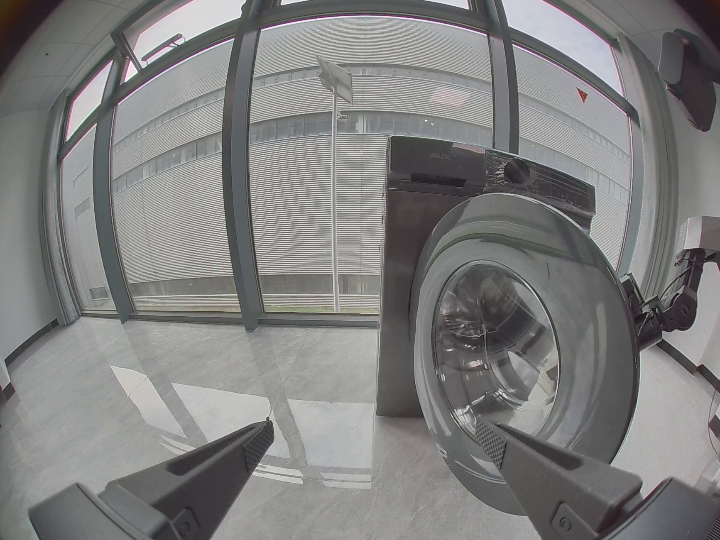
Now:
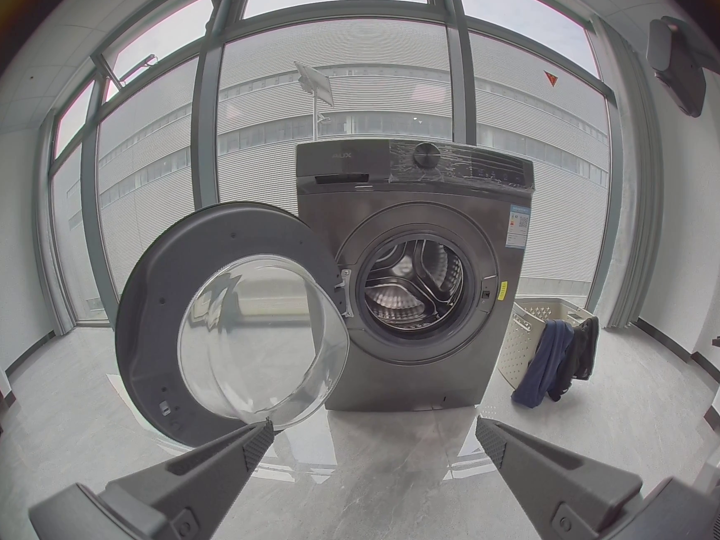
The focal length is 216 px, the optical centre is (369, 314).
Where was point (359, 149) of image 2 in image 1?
[456, 153]
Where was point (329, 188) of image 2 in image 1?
[423, 188]
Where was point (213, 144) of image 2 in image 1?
[245, 132]
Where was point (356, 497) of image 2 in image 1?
[421, 505]
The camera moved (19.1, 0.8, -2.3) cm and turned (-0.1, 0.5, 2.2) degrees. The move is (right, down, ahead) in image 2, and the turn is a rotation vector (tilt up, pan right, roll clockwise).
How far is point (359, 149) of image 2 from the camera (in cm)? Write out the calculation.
In image 1: (456, 153)
Lens distortion: too large to triangulate
Depth by eye ≈ 39.7 cm
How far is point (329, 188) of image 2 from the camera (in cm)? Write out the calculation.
In image 1: (423, 188)
Lens distortion: too large to triangulate
Depth by eye ≈ 43.7 cm
